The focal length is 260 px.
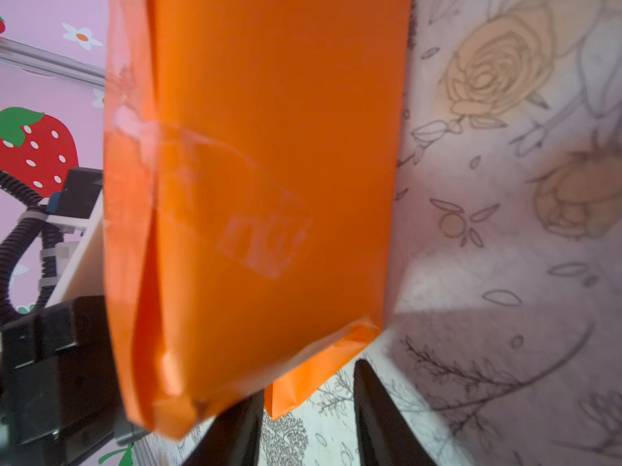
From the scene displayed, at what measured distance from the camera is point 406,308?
0.097 meters

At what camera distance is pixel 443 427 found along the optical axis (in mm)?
89

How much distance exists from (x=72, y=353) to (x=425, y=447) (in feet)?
0.483

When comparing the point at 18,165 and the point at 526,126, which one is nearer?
the point at 526,126

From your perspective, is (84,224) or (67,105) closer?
(84,224)

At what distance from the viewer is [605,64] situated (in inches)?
2.34

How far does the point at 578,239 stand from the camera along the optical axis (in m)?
0.064

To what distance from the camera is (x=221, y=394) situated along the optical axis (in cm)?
6.3

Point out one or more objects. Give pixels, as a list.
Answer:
- clear tape strip [231,193]

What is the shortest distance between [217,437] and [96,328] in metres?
0.100

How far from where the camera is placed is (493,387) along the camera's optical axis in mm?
78

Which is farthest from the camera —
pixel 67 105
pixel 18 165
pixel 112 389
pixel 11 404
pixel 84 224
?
pixel 67 105

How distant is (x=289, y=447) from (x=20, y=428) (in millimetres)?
122

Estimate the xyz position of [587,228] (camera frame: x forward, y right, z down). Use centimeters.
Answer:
(6.2, 6.5, -0.1)

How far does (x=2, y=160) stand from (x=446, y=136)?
79.0 centimetres

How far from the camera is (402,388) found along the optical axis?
99 millimetres

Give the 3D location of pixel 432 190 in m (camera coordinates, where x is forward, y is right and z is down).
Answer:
(0.089, 0.041, -0.014)

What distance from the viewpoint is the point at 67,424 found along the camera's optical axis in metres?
0.107
